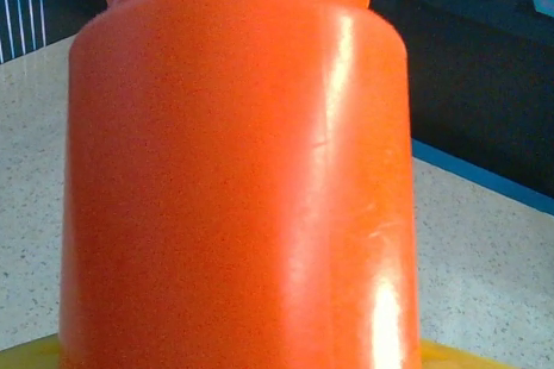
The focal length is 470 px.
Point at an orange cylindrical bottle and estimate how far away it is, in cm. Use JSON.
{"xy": [237, 329], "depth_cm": 4.9}
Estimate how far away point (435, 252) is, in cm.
47.7
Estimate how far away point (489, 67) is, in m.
0.572
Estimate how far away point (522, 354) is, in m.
0.398
